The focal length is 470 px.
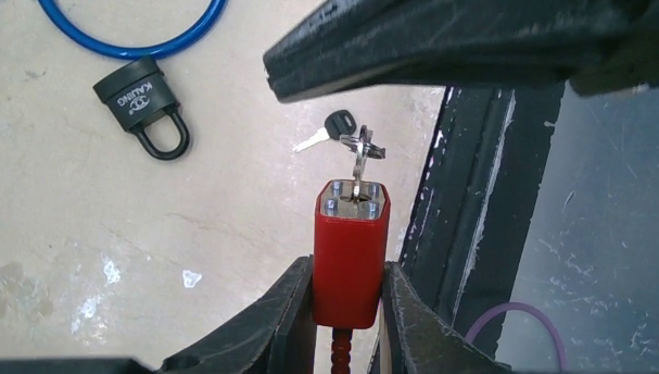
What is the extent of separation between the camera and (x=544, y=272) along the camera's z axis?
43.1 cm

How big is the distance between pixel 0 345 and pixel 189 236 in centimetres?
18.3

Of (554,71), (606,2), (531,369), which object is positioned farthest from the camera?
(531,369)

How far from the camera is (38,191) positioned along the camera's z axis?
0.440 meters

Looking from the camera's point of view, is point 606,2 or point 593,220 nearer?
point 606,2

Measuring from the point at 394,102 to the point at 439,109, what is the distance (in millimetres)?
44

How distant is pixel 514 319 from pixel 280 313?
0.392 meters

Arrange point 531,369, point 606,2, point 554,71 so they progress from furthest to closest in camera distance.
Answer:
point 531,369 > point 554,71 > point 606,2

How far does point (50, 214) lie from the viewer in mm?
439

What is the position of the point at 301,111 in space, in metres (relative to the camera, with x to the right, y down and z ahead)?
(-0.025, -0.071, 0.448)

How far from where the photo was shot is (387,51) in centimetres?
9.5

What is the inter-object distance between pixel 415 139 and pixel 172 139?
22.7 cm

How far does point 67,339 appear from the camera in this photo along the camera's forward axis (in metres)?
0.431

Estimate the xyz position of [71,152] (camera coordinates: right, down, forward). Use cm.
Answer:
(-23.2, -3.1, 44.3)

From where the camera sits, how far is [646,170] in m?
0.439

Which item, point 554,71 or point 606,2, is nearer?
point 606,2

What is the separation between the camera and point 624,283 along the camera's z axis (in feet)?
1.414

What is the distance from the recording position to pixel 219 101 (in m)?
0.448

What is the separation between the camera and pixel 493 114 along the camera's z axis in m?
0.444

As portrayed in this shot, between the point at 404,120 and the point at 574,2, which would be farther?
the point at 404,120

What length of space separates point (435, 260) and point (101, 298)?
30.5cm

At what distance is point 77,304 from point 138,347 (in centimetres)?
6.5

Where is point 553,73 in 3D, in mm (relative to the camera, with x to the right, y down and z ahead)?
(61, -31, 121)
